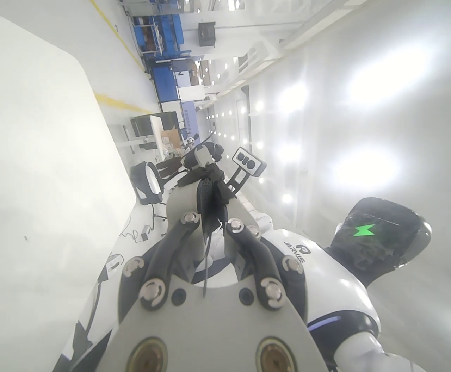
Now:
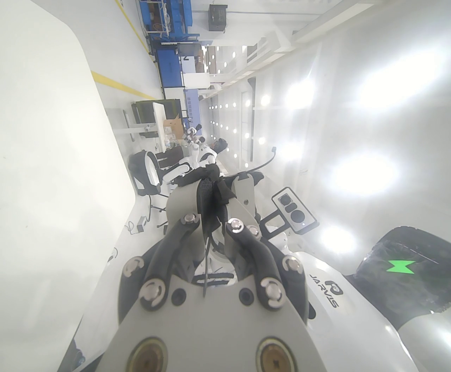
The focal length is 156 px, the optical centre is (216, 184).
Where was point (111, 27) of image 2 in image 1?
[109, 51]
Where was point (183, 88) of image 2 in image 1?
[179, 101]
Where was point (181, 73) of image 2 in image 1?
[177, 87]
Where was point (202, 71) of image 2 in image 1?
[197, 84]
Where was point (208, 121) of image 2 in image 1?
[205, 130]
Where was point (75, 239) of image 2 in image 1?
[82, 222]
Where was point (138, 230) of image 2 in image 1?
[142, 238]
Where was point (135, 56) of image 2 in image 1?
[133, 75]
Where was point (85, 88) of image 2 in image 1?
[87, 102]
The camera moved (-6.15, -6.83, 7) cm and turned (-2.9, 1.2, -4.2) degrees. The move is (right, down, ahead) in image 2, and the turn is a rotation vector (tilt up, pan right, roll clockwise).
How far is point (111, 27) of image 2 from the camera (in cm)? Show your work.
In image 1: (109, 51)
Lens distortion: small
Corrected for the turn = (109, 51) rotated by (2.9, -1.2, 4.2) degrees = (110, 26)
Parallax in x = 110 - 111 = -1 px, too small to triangulate
Estimated depth ~ 254.7 cm
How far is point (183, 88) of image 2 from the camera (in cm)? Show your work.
In image 1: (179, 101)
Lens distortion: small
Corrected for the turn = (179, 101) rotated by (2.9, -1.2, 4.2) degrees = (181, 87)
Parallax in x = 181 - 183 = -2 px, too small to triangulate
Estimated depth ~ 606.9 cm
